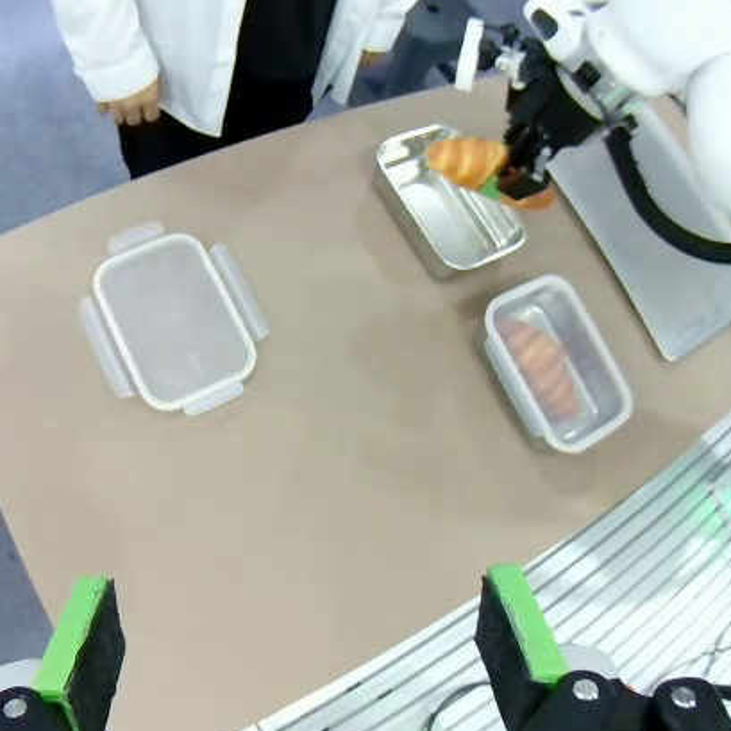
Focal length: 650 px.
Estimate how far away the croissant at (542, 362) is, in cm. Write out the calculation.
Physical size ~ 13.2 cm
Endpoints: (519, 320), (573, 417)
Apparent size = sqrt((573 - 519)**2 + (417 - 320)**2) = 111 px
Distance = focal length * physical size / apparent size = 650 * 13.2 / 111 = 77.3 cm
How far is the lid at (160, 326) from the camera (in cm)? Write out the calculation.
Physical size ~ 13.3 cm
Endpoints: (117, 346), (230, 296)
Apparent size = sqrt((230 - 117)**2 + (346 - 296)**2) = 124 px
Distance = focal length * physical size / apparent size = 650 * 13.3 / 124 = 69.7 cm
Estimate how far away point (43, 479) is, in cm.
62.2
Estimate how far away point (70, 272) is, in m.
0.681
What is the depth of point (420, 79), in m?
1.603
